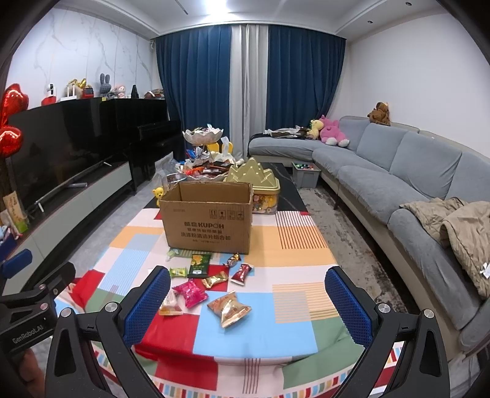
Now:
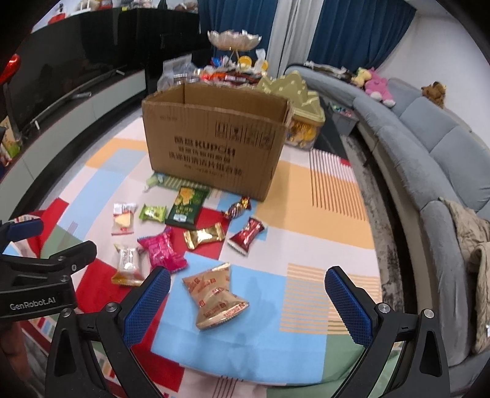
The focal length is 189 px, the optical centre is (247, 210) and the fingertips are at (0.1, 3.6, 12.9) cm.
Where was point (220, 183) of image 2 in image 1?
[217, 247]
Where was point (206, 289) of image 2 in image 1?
[223, 303]
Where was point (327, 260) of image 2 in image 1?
[299, 277]
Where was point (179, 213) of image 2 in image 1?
[196, 269]
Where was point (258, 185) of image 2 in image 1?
[242, 243]
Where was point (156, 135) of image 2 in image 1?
[171, 222]
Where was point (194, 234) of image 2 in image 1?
[209, 279]
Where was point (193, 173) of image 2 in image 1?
[199, 244]
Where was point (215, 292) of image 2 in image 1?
[229, 302]
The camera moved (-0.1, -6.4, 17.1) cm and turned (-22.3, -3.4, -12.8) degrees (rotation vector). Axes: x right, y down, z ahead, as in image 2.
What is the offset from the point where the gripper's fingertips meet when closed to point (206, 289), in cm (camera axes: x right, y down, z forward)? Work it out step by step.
Match in image 1: (223, 303)
Lens distortion: small
Corrected for the turn = (223, 303) rotated by (22.3, 3.4, 12.8) degrees = (226, 218)
Shift in y = 218 − 289 = -71 px
Pixels from centre = 218 − 210 = 8 px
Depth = (focal length × move down − pixels from centre × move ahead) ÷ shift = (189 × (-6.4) − 8 × 17.1) ÷ (-71) = (-1209.6 − 136.8) ÷ (-71) = -1346.4 ÷ (-71) = 19.0 cm
Right of the camera ≈ -4.5 cm
Down from the camera ≈ 8.6 cm
Offset = (right, down, depth) − fingertips = (-4.5, 8.6, 19.0) − (0.1, 3.6, 12.9) = (-4.6, 5.0, 6.1) cm
Would the fingertips close on that exact spot? no
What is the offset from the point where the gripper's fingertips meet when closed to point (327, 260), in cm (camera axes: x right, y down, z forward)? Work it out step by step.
Match in image 1: (299, 277)
Lens distortion: too large to triangulate
Estimated depth ≈ 28.3 cm
Right of the camera ≈ 13.0 cm
Down from the camera ≈ 8.1 cm
Offset = (right, down, depth) − fingertips = (13.0, 8.1, 28.3) − (0.1, 3.6, 12.9) = (12.9, 4.5, 15.4) cm
Would the fingertips close on that exact spot? no
